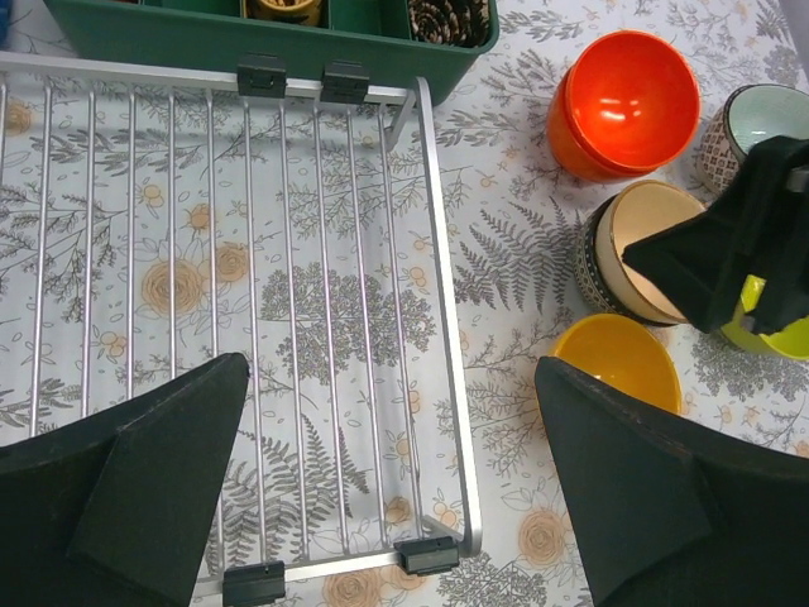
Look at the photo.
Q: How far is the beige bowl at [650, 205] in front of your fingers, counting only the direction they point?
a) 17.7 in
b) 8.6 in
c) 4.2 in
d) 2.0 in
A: b
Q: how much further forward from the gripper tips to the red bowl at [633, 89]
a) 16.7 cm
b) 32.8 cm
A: b
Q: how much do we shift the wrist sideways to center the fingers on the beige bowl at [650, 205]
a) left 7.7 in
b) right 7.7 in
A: b
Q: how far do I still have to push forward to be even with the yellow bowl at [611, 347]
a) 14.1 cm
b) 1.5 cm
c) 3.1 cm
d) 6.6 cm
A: a
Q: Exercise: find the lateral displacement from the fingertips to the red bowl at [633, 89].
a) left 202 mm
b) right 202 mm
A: b
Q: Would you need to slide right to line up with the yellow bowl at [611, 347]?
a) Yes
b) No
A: a
